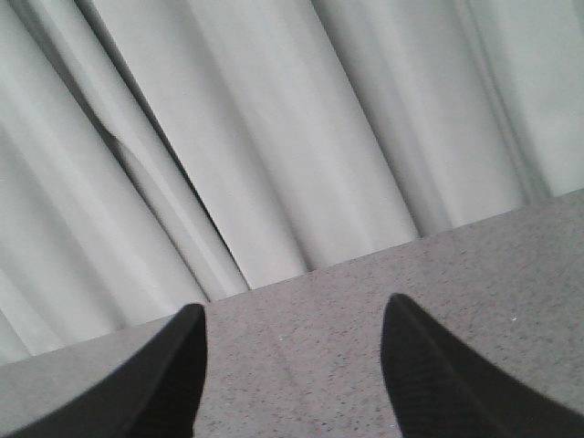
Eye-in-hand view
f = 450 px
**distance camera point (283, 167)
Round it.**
62 centimeters

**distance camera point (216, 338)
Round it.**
60 centimeters

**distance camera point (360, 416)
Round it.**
38 centimeters

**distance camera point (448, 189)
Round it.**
57 centimeters

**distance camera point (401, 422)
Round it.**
10 centimeters

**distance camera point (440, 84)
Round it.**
52 centimeters

